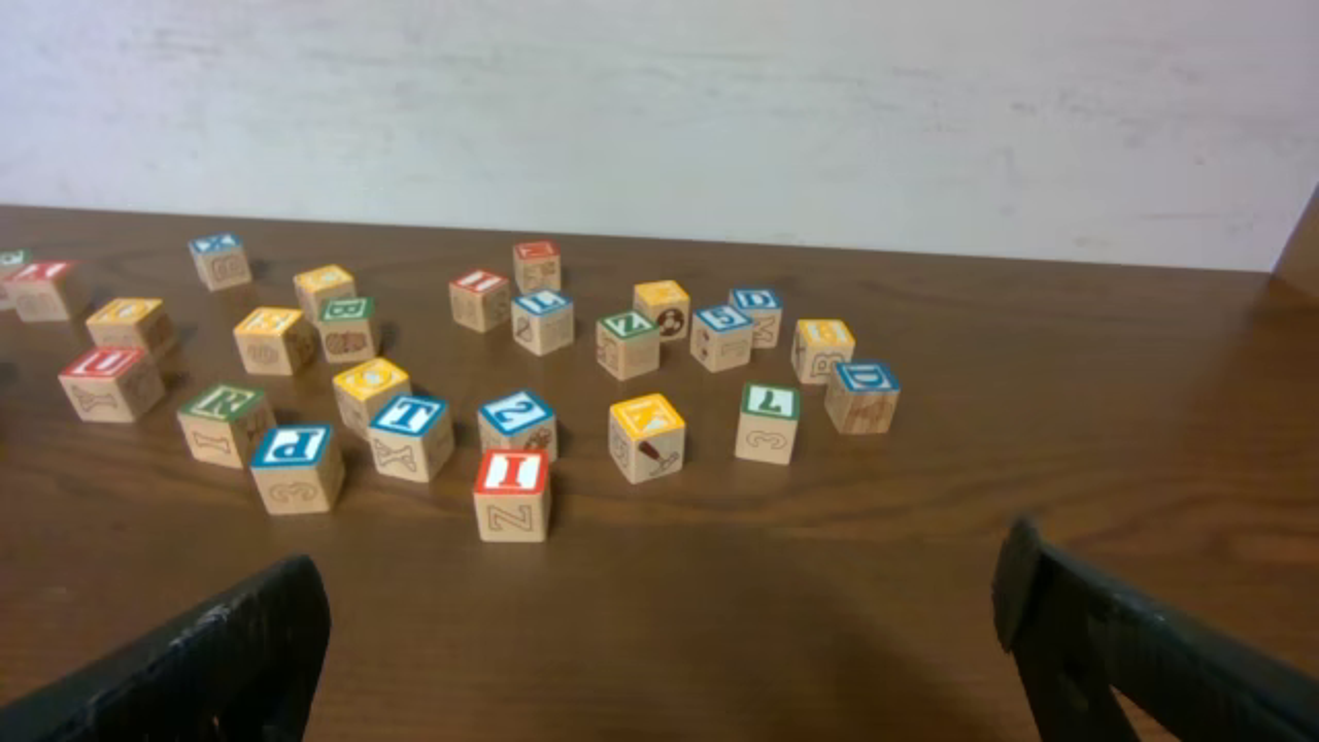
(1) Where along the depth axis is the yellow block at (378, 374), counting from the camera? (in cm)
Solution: 35.7 centimetres.
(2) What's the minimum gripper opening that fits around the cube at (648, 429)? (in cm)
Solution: 4.0 centimetres.
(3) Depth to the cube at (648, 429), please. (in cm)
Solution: 32.8 centimetres.
